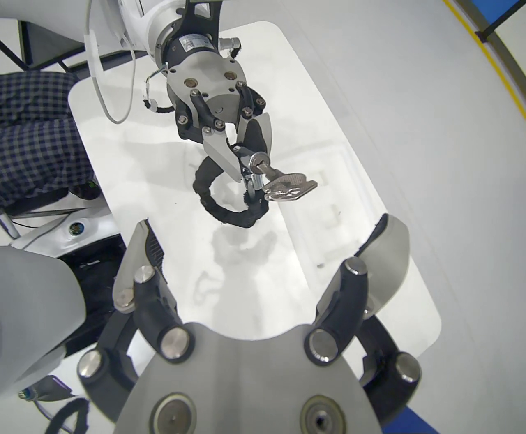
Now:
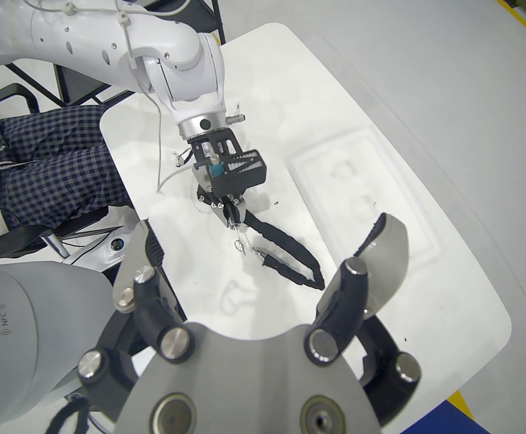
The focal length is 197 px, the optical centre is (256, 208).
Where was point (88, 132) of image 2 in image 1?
[52, 102]
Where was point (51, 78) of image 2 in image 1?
[12, 33]
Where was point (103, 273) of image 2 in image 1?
[61, 259]
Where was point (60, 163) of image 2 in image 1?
[18, 135]
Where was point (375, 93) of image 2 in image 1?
[350, 105]
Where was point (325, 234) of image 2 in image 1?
[295, 235]
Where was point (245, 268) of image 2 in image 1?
[216, 259]
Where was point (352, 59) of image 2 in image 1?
[333, 68]
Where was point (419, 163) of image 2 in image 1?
[379, 175]
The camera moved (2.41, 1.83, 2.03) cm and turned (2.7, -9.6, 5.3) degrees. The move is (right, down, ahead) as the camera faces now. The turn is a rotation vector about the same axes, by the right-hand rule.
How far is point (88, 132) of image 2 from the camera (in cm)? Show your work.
Match in image 1: (52, 102)
Lens distortion: too large to triangulate
Depth ≈ 62.6 cm
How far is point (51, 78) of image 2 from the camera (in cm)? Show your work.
Match in image 1: (12, 33)
Lens distortion: too large to triangulate
Depth ≈ 129.0 cm
